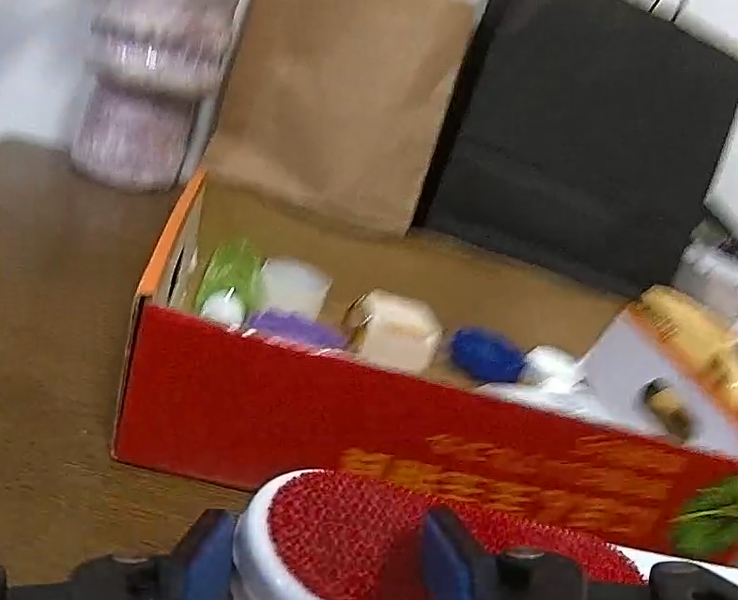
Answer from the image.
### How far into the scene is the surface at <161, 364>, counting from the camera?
24.1 centimeters

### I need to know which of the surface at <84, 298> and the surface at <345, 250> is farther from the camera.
The surface at <345, 250>

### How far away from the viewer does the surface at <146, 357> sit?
23.9 centimeters

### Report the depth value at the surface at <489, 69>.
59.1 centimeters

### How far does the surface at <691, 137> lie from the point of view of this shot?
60.6 centimeters

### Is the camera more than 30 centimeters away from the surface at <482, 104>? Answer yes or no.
Yes

